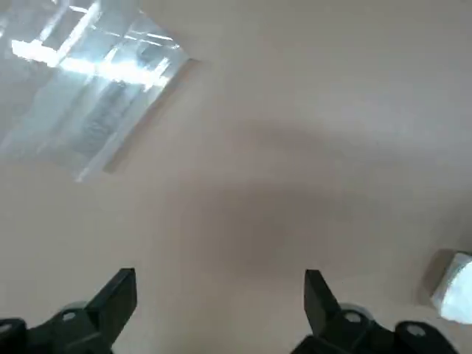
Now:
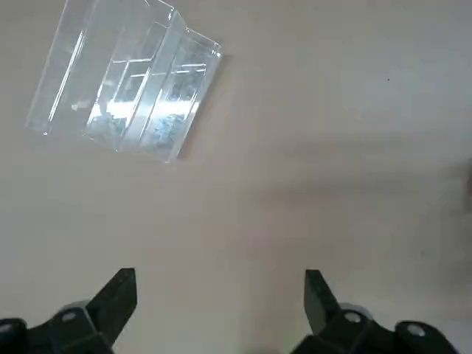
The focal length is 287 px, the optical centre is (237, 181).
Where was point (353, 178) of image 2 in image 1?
[310, 241]
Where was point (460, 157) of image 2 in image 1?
[428, 243]
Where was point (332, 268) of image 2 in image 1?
[263, 331]
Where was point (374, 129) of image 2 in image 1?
[346, 192]
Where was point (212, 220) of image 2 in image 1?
[133, 253]
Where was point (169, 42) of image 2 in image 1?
[119, 23]
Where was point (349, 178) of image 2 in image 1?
[306, 240]
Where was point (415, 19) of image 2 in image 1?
[424, 80]
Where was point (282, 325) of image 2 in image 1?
out of view
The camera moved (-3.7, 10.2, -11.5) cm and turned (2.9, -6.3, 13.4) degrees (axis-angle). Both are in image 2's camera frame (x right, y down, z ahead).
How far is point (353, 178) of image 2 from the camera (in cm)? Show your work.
In image 1: (310, 241)
Lens distortion: small
Corrected for the turn = (310, 241) rotated by (-2.9, 6.3, -13.4) degrees = (360, 235)
Shift in y = 235 − 178 = 57 px
Pixels from centre = 235 − 181 = 54 px
Depth = (focal length × move down − pixels from centre × move ahead) ÷ shift = (287 × 10.2 − 54 × (-11.5)) ÷ 57 = (2927.4 − (-621)) ÷ 57 = 3548.4 ÷ 57 = 62.3 cm
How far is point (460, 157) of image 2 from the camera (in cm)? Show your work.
In image 1: (428, 243)
Lens distortion: small
Corrected for the turn = (428, 243) rotated by (-2.9, 6.3, -13.4) degrees = (491, 210)
Shift in y = 210 − 157 = 53 px
Pixels from centre = 210 − 181 = 29 px
Depth = (focal length × move down − pixels from centre × move ahead) ÷ shift = (287 × 10.2 − 29 × (-11.5)) ÷ 53 = (2927.4 − (-333.5)) ÷ 53 = 3260.9 ÷ 53 = 61.5 cm
